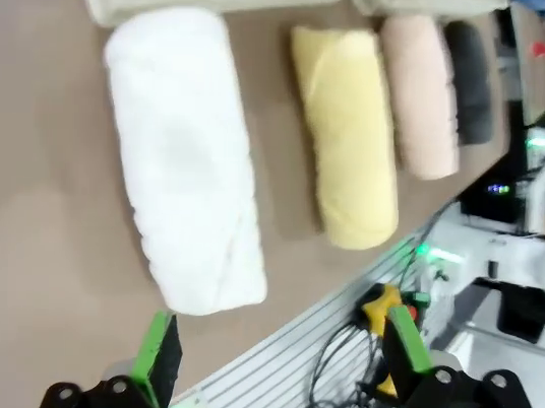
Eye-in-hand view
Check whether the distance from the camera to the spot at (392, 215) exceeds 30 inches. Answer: No
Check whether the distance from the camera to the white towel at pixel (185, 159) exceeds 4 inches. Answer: Yes
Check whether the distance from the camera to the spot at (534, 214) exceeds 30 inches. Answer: Yes
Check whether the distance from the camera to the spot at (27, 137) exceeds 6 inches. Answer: Yes
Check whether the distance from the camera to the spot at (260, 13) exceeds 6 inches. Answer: Yes
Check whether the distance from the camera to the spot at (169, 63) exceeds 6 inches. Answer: Yes
